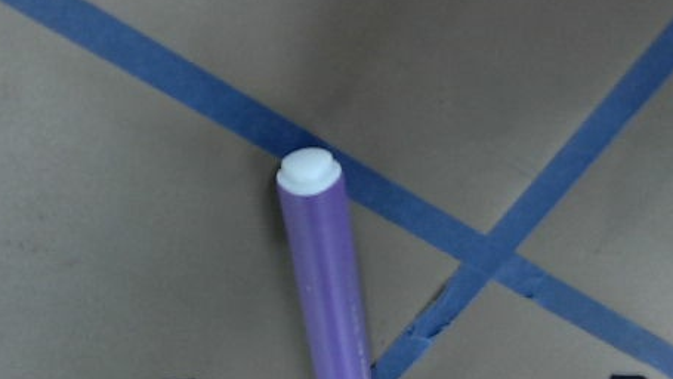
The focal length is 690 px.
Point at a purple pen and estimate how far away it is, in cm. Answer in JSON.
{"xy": [309, 181], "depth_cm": 16.0}
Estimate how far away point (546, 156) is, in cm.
17.7
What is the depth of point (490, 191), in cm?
18.0
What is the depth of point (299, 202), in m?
0.161
